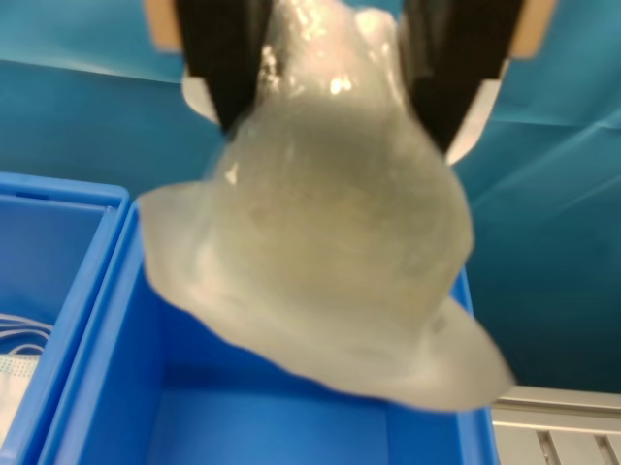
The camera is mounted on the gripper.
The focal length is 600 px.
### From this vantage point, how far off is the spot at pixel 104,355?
22.0 centimetres.

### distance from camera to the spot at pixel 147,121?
43.4 centimetres.

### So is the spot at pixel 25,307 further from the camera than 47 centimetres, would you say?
No.

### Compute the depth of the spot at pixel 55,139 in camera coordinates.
44.4 centimetres.

